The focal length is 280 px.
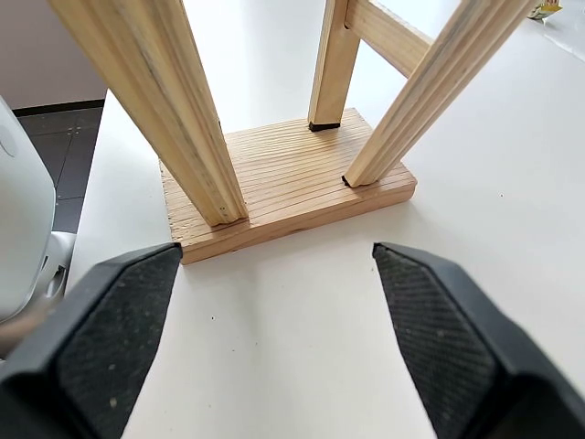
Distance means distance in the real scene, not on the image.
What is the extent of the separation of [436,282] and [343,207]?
0.18m

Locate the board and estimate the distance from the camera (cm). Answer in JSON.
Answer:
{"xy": [284, 178], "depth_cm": 25.5}

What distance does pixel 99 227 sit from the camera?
0.840 feet

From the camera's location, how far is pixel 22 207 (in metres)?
0.18

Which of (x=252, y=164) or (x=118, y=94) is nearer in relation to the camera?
(x=118, y=94)

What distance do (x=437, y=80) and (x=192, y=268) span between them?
212 millimetres

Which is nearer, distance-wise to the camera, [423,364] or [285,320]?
[423,364]

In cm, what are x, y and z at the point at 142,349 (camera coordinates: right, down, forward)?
(-3.8, 3.0, 7.4)

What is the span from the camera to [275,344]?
19.9 cm

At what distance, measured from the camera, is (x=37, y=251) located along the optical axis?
7.70 inches

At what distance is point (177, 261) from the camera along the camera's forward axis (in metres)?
0.10

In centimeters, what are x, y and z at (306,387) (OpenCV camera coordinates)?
(1.3, 10.0, 18.3)

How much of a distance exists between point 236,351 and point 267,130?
0.711ft

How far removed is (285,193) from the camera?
0.25 metres

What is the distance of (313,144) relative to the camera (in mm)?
282

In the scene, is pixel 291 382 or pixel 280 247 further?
pixel 280 247

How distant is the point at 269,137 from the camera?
28.7 cm

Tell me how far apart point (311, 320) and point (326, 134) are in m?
0.19
